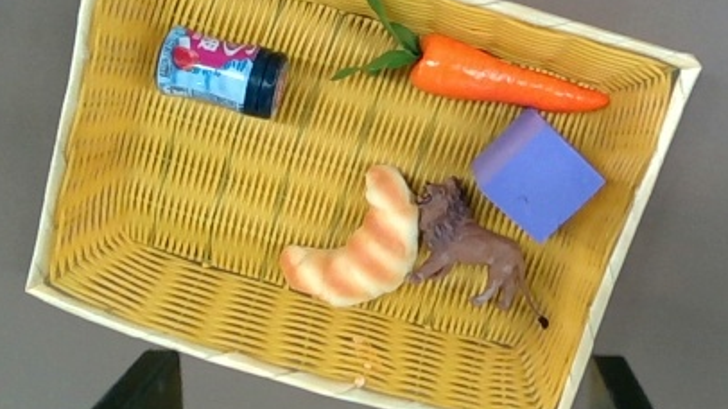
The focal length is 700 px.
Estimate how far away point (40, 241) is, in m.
0.469
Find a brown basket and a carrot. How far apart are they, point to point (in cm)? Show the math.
Brown basket: pixel (176, 196), depth: about 52.1 cm
Carrot: pixel (447, 69), depth: about 47.2 cm
Gap across the image: about 22.3 cm
Depth gap = 52.1 - 47.2 = 4.9 cm
Distance = sqrt(gap across the image^2 + depth gap^2) = sqrt(22.3^2 + 4.9^2) = 22.8 cm
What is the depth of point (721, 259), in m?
0.537
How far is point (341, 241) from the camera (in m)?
0.530
